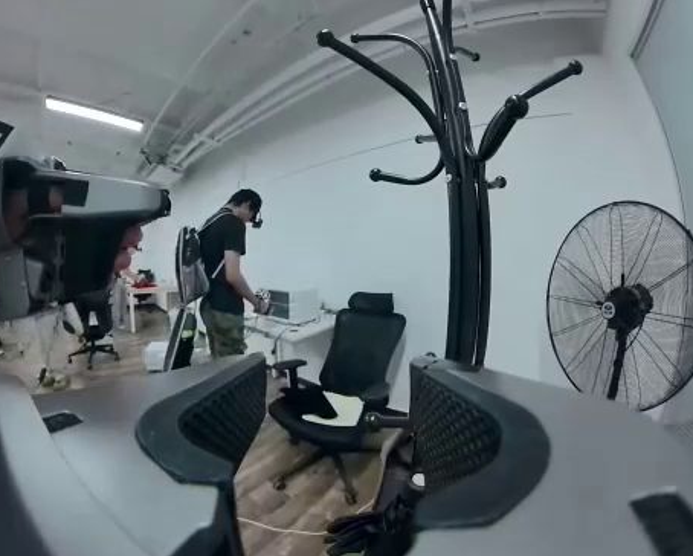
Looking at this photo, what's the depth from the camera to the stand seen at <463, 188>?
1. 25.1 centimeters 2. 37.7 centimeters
1

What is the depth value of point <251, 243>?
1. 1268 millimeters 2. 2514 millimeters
2

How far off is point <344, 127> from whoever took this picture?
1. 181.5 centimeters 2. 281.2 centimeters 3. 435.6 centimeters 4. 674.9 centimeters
1

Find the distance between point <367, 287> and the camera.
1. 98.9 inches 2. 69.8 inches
2

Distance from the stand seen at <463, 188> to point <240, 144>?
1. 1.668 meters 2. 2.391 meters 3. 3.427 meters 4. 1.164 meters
3

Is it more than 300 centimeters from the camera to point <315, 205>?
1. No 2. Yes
1

